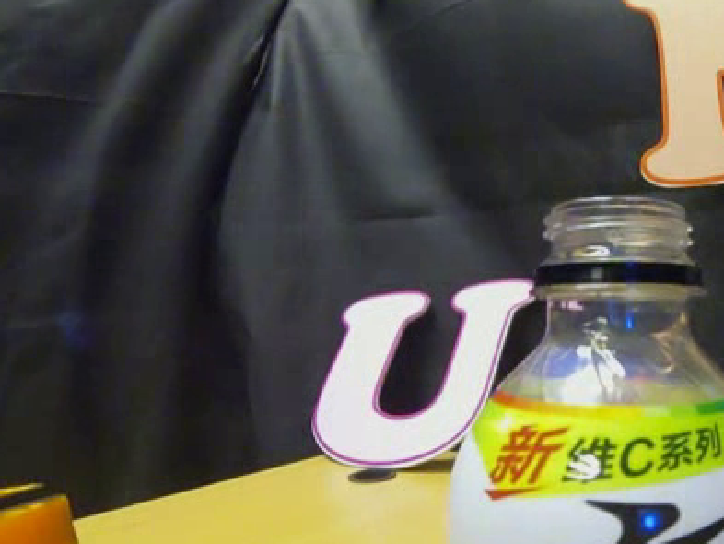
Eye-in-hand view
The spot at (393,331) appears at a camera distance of 90.3 centimeters.
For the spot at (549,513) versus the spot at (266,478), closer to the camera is the spot at (549,513).
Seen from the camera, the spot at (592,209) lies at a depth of 9.6 centimeters.
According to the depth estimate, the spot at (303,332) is 99.1 centimeters from the camera.
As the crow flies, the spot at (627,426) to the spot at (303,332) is 93.2 centimeters.
